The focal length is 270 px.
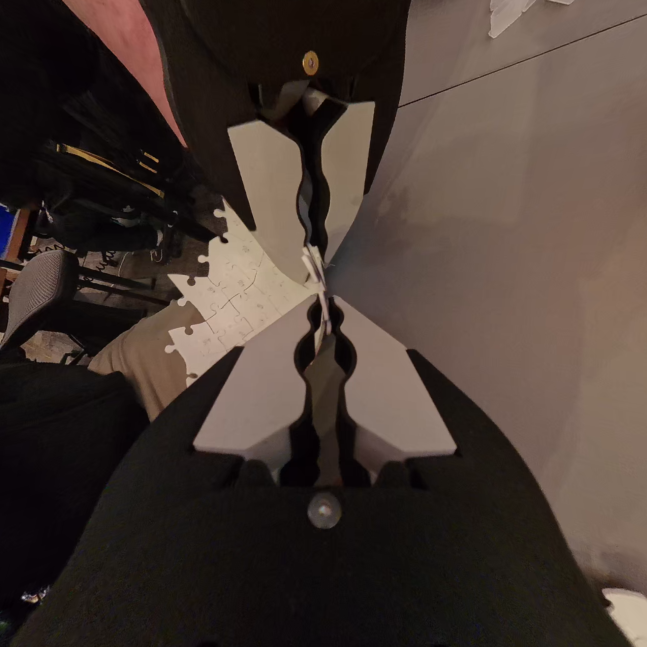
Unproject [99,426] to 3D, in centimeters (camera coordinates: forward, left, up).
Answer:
(25.0, 20.6, -9.5)

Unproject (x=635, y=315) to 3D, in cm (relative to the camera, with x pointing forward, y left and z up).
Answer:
(10.5, -12.1, 0.3)

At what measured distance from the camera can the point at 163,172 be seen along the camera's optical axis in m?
1.148

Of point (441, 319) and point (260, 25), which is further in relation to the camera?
point (441, 319)

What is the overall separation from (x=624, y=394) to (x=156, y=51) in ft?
0.711

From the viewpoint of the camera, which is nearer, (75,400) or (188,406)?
(188,406)

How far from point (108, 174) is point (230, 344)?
1.284m

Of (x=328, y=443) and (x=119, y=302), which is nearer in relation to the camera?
(x=328, y=443)

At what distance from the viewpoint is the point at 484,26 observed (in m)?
0.173

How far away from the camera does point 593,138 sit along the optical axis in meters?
0.123

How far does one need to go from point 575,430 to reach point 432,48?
0.824 ft

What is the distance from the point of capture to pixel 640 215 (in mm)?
110

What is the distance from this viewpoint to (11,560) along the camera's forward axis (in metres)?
0.173

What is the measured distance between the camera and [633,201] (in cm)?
11.2

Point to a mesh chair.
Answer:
(35, 290)

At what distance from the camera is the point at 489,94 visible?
0.499ft

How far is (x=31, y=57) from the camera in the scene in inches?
5.75

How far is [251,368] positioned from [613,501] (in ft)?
0.457
